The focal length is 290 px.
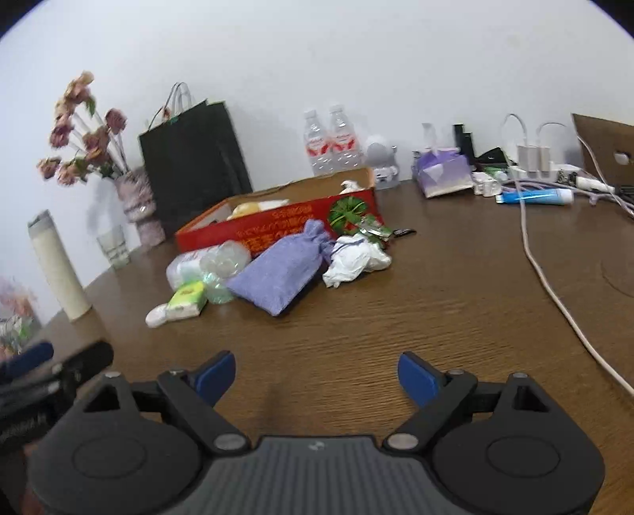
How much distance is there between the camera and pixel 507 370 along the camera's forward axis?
166 mm

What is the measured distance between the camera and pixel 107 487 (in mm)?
34

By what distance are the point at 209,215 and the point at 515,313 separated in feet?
1.799

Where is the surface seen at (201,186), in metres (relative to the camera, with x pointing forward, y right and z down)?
(0.677, -0.295, -0.252)

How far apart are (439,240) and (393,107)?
0.482 meters

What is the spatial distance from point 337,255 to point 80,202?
114.3 centimetres

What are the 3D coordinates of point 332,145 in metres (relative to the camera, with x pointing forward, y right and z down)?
(0.659, 0.036, -0.340)

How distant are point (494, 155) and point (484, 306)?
2.039ft

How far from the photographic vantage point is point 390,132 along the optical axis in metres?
0.671

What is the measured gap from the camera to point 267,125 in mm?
695

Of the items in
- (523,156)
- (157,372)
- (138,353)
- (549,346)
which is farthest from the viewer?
(523,156)

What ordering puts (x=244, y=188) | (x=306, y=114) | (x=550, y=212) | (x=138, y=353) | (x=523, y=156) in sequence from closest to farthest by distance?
(x=138, y=353)
(x=550, y=212)
(x=523, y=156)
(x=306, y=114)
(x=244, y=188)

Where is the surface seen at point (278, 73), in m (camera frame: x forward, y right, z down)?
(0.616, -0.103, -0.553)

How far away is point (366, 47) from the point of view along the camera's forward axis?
55.8cm

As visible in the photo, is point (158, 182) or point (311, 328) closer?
point (311, 328)

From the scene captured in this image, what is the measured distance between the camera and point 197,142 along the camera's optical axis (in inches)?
24.49

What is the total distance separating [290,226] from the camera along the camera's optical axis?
42.0 centimetres

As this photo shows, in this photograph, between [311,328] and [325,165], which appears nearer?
[311,328]

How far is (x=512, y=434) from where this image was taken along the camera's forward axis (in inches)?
2.00

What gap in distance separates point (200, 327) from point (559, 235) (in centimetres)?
47.5

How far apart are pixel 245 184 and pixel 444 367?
0.704 metres

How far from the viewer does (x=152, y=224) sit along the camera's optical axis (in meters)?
0.759

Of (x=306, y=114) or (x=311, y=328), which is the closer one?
(x=311, y=328)
